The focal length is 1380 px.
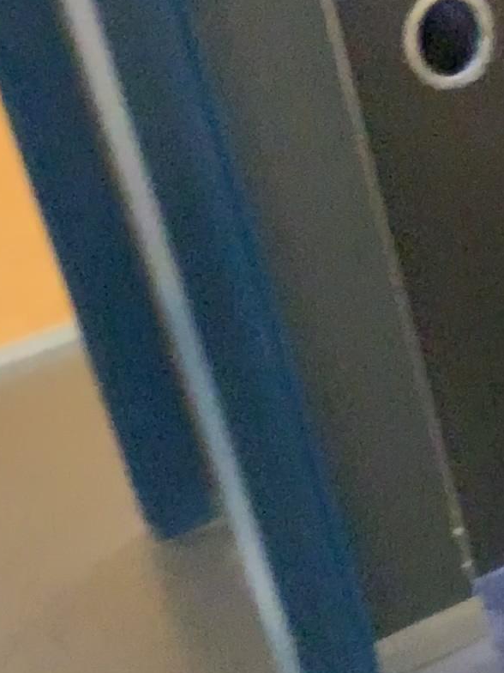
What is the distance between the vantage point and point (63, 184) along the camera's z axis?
133 inches

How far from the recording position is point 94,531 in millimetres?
3766

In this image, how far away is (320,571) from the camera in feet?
8.26

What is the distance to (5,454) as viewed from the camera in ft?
15.2

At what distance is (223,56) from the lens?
7.60 feet

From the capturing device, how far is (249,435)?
2449mm

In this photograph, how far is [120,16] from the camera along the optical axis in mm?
2233

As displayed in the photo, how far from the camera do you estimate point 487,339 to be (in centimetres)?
282

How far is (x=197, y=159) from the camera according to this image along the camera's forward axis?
7.63 ft
